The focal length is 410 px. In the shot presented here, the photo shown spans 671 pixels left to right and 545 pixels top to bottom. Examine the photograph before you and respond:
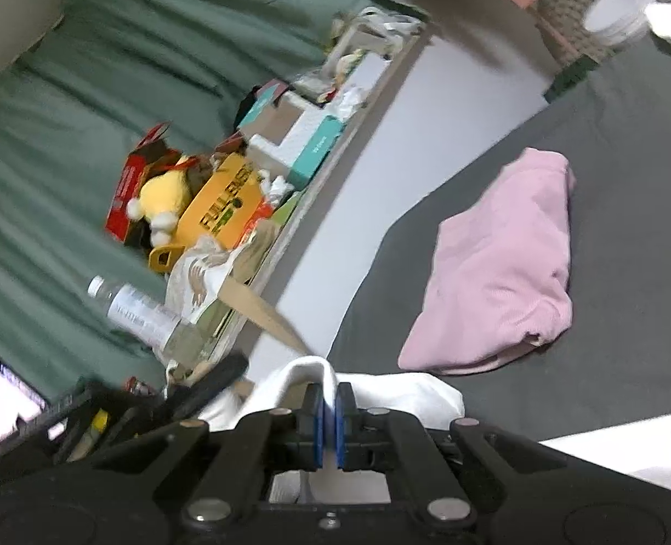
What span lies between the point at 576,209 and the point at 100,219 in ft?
4.266

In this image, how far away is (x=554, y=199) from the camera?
25.8 centimetres

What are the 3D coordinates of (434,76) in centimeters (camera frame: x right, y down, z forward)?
(25.5, -50.4, 93.7)

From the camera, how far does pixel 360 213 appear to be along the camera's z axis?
700 mm

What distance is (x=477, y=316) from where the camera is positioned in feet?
0.871

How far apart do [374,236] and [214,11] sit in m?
0.995

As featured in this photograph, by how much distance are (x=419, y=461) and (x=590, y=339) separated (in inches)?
7.26

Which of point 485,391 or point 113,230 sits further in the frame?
point 113,230

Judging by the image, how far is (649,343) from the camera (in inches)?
6.21

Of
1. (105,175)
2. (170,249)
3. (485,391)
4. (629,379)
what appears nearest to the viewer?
(629,379)

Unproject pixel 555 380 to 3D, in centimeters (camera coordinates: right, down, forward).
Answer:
(12.9, 6.2, 20.7)

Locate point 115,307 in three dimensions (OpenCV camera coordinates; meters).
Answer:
(-0.315, 0.047, 0.522)

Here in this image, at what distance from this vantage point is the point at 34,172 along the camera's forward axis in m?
1.094

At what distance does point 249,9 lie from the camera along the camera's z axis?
1.052m

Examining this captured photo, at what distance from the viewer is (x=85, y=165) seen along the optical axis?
3.802 feet

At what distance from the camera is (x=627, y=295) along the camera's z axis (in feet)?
0.610

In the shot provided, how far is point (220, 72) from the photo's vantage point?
4.307 ft

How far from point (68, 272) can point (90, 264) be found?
0.078 meters

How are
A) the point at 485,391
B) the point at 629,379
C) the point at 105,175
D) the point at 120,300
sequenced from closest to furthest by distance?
1. the point at 629,379
2. the point at 485,391
3. the point at 120,300
4. the point at 105,175

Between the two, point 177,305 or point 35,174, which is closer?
point 177,305

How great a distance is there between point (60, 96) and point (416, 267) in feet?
4.798

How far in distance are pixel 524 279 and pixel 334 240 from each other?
437 mm

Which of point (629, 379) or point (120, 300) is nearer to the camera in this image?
point (629, 379)
